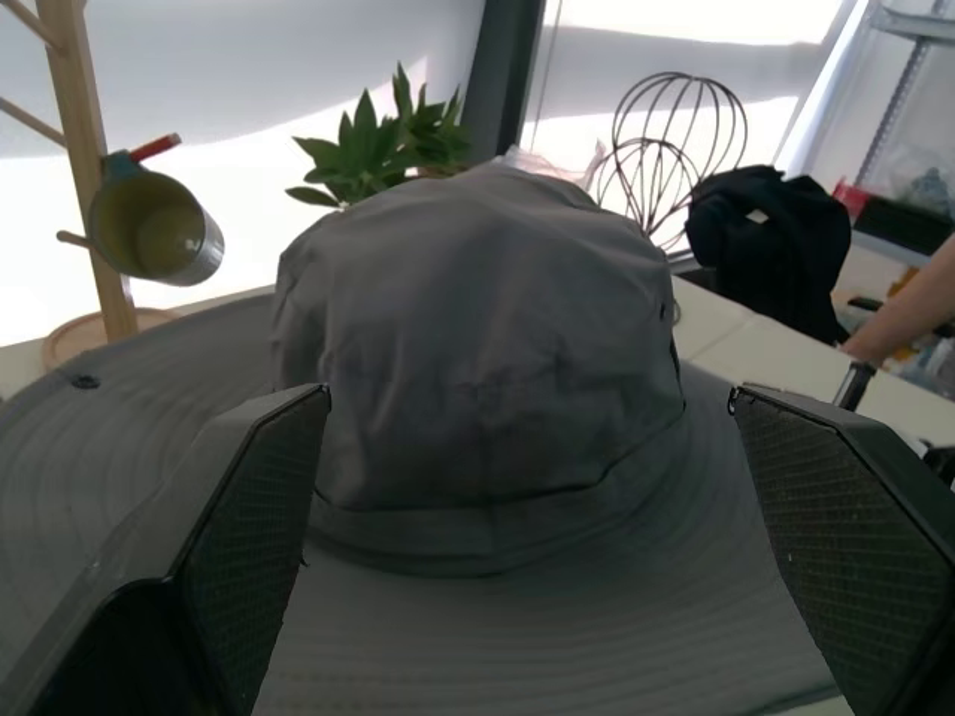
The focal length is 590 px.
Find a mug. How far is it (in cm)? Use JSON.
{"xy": [149, 230], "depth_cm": 45.4}
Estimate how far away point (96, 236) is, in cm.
41.7
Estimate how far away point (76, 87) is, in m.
0.392
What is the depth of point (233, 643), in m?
0.067
